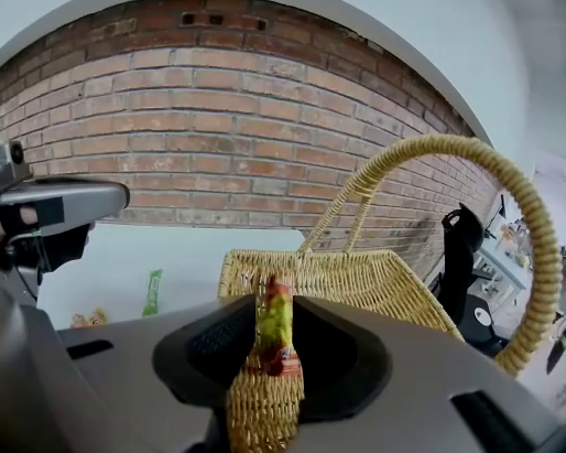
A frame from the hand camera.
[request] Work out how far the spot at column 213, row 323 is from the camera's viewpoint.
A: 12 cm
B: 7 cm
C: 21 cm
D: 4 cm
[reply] B
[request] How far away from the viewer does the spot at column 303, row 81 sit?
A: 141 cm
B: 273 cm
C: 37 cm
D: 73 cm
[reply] C
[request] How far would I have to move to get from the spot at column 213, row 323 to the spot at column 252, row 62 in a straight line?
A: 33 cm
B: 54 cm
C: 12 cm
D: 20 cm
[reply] B
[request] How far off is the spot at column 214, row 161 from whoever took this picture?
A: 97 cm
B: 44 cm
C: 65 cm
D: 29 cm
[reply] B
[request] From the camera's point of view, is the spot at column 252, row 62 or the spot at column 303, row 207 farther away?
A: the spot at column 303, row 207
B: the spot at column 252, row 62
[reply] A
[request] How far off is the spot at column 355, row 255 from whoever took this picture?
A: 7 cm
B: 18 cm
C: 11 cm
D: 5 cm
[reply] B
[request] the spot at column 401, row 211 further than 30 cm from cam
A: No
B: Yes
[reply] B
